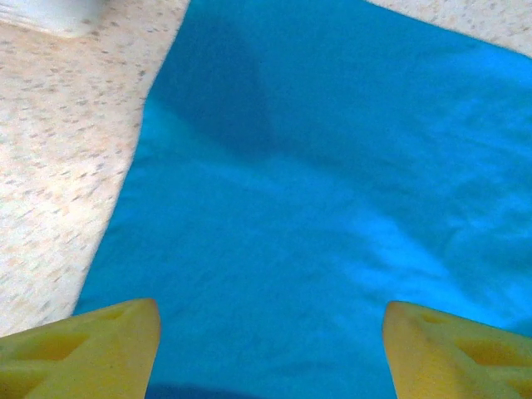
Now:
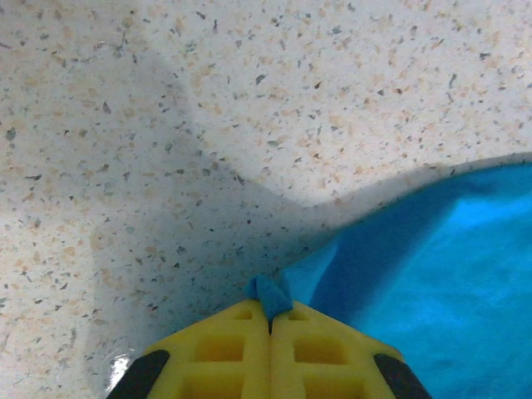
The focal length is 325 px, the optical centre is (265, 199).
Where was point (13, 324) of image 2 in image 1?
[100, 182]
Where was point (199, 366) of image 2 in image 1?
on the gripper
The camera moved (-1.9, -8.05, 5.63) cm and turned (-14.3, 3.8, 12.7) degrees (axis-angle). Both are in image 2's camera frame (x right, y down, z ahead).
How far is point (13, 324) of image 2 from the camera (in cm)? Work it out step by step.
Match in image 1: (100, 182)
Lens distortion: small
Without the rotation = (100, 182) rotated by (14.3, -3.8, -12.7) degrees = (57, 139)
Shift in y = 139 - 324 = -185 px
Pixels from centre = 139 - 199 = -60 px
Depth = (focal length * move down - pixels from centre * move ahead) / shift = (325 * (-8.05) - (-60) * 5.63) / (-185) = (-2616.25 - (-337.8)) / (-185) = -2278.45 / (-185) = 12.3 cm
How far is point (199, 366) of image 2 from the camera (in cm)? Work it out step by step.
Match in image 1: it moves with the camera, so can't triangulate
Depth ~ 5.9 cm
